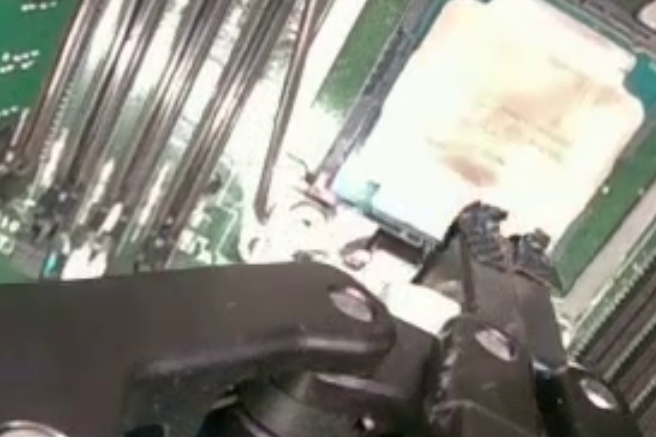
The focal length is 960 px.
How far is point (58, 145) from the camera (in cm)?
18.3
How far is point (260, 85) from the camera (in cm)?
17.8
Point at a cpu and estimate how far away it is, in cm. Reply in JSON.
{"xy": [508, 102], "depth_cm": 17.3}
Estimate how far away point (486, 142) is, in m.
0.177
